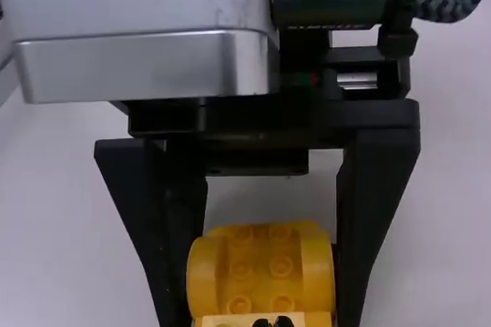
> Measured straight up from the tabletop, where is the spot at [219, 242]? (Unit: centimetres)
3.3
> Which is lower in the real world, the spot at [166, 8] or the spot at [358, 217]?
spot at [358, 217]
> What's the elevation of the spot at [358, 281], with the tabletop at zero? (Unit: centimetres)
3.7
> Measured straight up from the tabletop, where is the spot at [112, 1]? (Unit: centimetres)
12.7
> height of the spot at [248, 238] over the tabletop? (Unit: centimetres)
2.8
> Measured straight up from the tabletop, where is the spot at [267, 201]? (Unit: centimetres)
0.0
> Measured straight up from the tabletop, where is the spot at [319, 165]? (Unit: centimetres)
0.0
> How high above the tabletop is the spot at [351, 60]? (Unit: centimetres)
8.5
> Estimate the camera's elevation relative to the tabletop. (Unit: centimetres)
14.8
